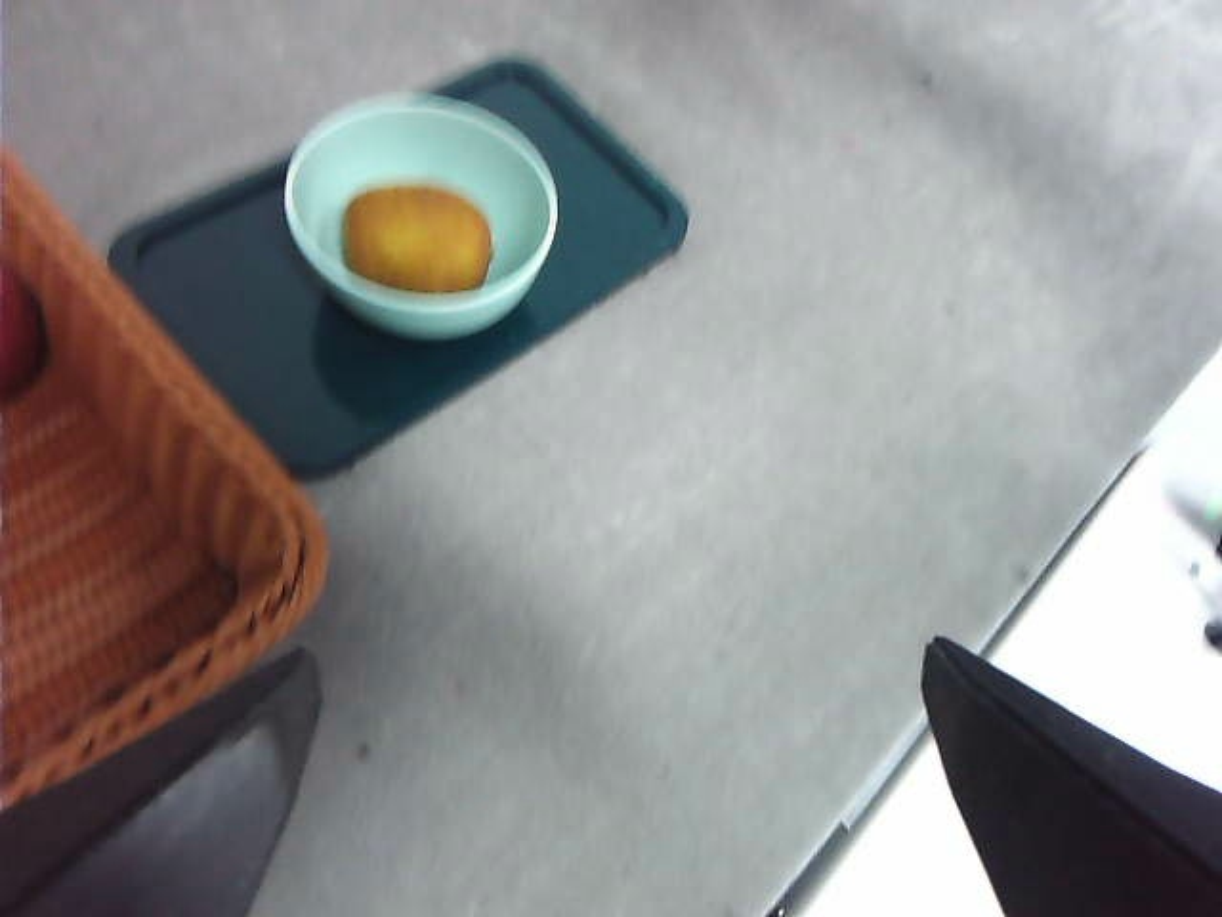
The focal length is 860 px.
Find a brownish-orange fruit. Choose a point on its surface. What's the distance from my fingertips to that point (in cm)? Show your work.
Where the fingertips would meet: pixel (632, 668), depth ≈ 12.3 cm
Brownish-orange fruit: pixel (417, 235), depth ≈ 39.9 cm
Forward = object depth - fingertip depth = 39.9 - 12.3 = 27.6 cm
Right of the fingertips ≈ -9.7 cm
Down from the fingertips ≈ -13.3 cm
Distance = √(forward² + right² + down²) = √(27.6² + (-9.7)² + (-13.3)²) = 32.1 cm
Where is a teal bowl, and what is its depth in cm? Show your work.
Position in the image: (319, 191)
Edges: (331, 116), (517, 303)
Span in the image = √((517 - 331)² + (303 - 116)²) = 264 px
Real span ≈ 12.3 cm
Distance from the camera = focal length × real span / span in the image = 860 × 12.3 / 264 = 40.1 cm
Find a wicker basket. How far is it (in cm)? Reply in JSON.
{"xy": [115, 554], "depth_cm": 35.0}
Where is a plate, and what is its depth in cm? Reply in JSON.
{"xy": [210, 289], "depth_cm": 41.9}
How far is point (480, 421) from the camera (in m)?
0.417
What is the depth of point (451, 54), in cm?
52.6
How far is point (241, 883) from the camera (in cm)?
10.3
